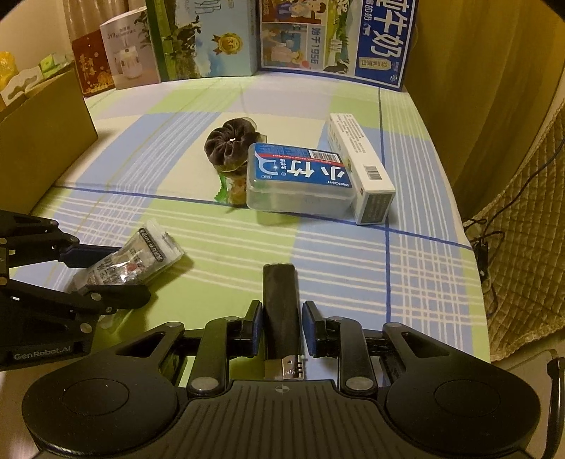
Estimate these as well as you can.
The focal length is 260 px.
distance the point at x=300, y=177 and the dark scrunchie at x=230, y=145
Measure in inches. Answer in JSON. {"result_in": 3.3}
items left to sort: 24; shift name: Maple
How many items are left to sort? 24 items
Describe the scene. A black gripper reaches over a table with a checked cloth, where a few small items lie, including a clear plastic case, a narrow white box and a dark ruffled object. A black arm at the left holds a clear, shiny packet. Colourful printed boxes or books stand along the back of the table.
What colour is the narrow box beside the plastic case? The narrow box is white.
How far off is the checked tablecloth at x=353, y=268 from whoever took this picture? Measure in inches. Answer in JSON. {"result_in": 7.7}
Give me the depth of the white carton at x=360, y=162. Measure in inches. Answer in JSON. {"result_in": 8.2}
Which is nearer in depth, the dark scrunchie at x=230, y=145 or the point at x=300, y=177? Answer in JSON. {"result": "point at x=300, y=177"}
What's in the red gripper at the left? The gripper at the left is black, not red, and it holds a clear, shiny packet.
